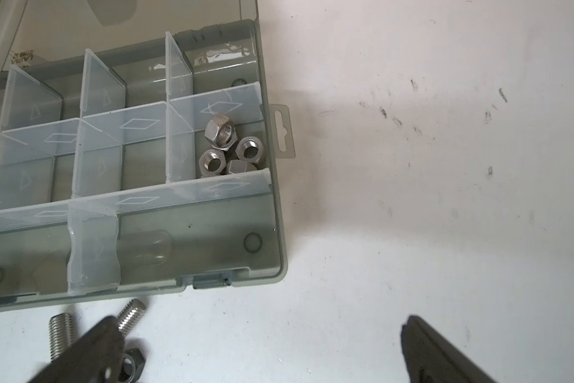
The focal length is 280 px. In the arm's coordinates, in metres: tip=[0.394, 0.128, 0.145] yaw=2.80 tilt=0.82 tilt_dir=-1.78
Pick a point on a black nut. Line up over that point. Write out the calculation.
Black nut: at (130, 375)
Where the gripper would land: (280, 309)
Gap right in the picture ≈ -0.119 m
Gap up in the picture ≈ -0.047 m
Picture right, in the arm's axes = (cos(yaw), sin(yaw)) = (cos(2.80), sin(2.80)) = (-0.942, 0.335)
Picture up, in the arm's axes = (-sin(yaw), cos(yaw)) = (-0.335, -0.942)
Move = gap right · picture right + gap up · picture up = -0.119 · (-0.942, 0.335) + (-0.047) · (-0.335, -0.942) = (0.128, 0.004) m
New position = tip + move = (0.394, 0.128) + (0.128, 0.004) = (0.522, 0.132) m
Length of the move = √(0.128² + 0.004²) = 0.128 m
Lined up before the move (within 0.02 m)? 0.128 ≥ 0.02, so no
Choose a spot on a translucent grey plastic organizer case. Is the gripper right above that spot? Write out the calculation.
Translucent grey plastic organizer case: at (71, 206)
Where the gripper would land: (280, 309)
Gap right in the picture ≈ -0.147 m
Gap up in the picture ≈ 0.064 m
Picture right, in the arm's axes = (cos(yaw), sin(yaw)) = (cos(2.80), sin(2.80)) = (-0.942, 0.335)
Picture up, in the arm's axes = (-sin(yaw), cos(yaw)) = (-0.335, -0.942)
Move = gap right · picture right + gap up · picture up = -0.147 · (-0.942, 0.335) + 0.064 · (-0.335, -0.942) = (0.117, -0.110) m
New position = tip + move = (0.394, 0.128) + (0.117, -0.110) = (0.511, 0.018) m
Length of the move = √(0.117² + (-0.110)²) = 0.161 m
Lined up (within 0.02 m)? 0.161 ≥ 0.02, so no
